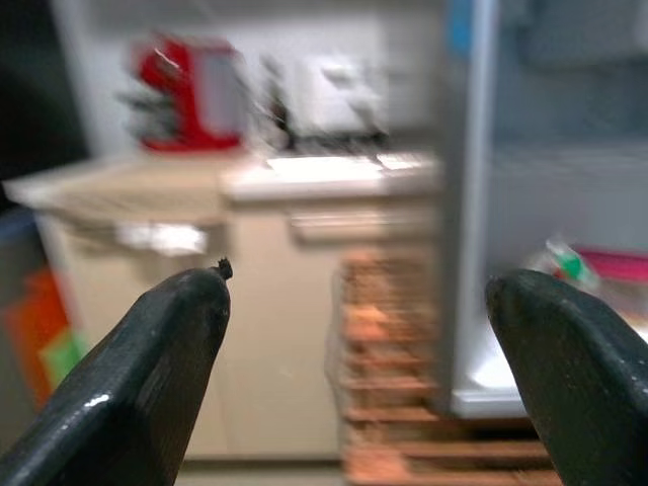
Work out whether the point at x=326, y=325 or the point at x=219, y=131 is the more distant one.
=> The point at x=219, y=131.
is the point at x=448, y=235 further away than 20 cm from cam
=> Yes.
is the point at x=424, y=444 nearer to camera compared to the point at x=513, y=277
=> No.
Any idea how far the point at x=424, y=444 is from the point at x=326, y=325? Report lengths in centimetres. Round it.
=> ~48 cm.
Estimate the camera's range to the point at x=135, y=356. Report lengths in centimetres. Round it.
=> ~6 cm.
